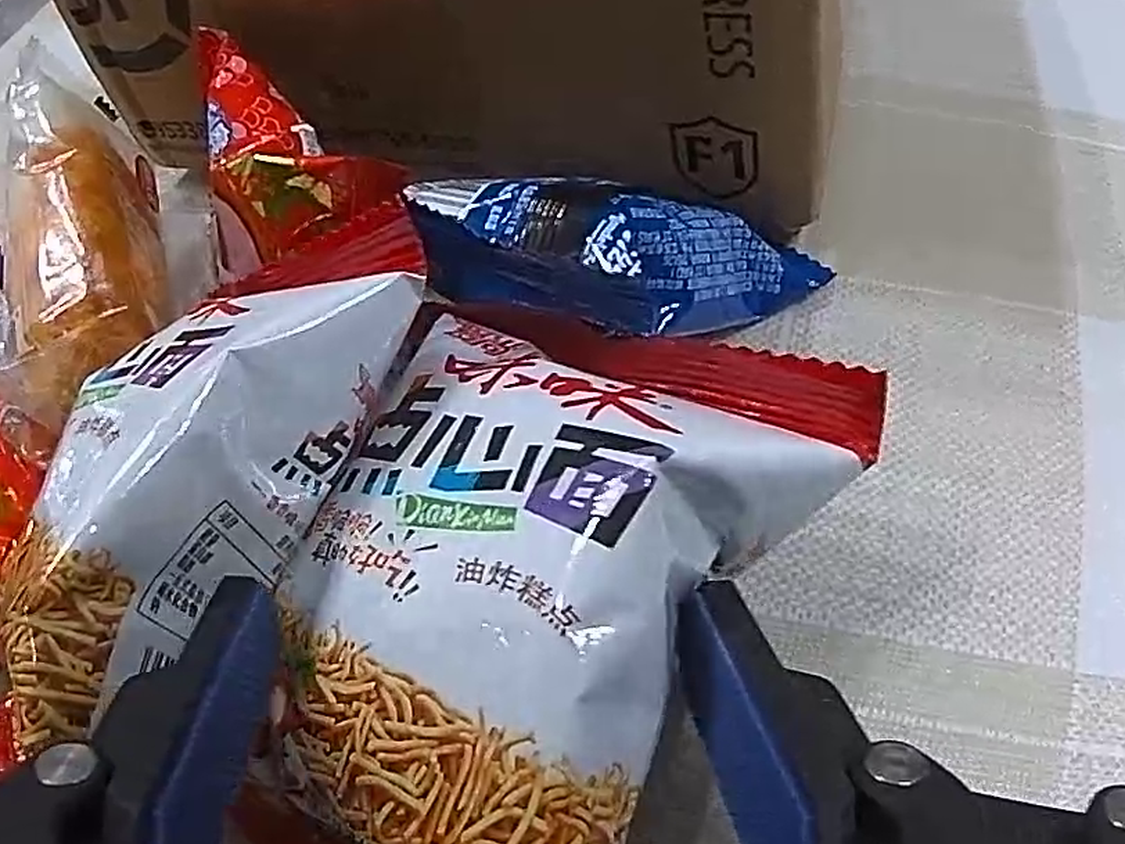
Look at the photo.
which way does the blue pack at (642, 265) move in the image to get to the noodle pack at (480, 596), up or down? down
Does the blue pack at (642, 265) span more than 1 cm in width? Reply YES or NO. YES
